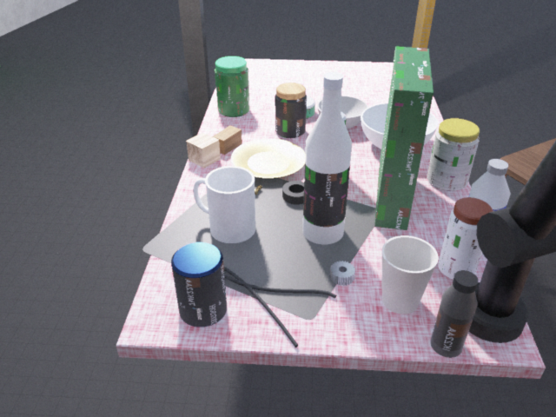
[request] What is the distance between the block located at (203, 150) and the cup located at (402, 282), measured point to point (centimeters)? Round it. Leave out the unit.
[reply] 55
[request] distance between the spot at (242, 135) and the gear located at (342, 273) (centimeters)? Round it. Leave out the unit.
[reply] 53
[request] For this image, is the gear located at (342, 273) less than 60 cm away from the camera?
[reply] no
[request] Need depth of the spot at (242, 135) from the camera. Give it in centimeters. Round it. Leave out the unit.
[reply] 125
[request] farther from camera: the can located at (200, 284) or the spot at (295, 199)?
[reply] spot at (295, 199)
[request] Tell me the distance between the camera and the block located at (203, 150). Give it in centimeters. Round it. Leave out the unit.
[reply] 111
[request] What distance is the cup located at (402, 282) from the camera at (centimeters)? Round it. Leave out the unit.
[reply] 75
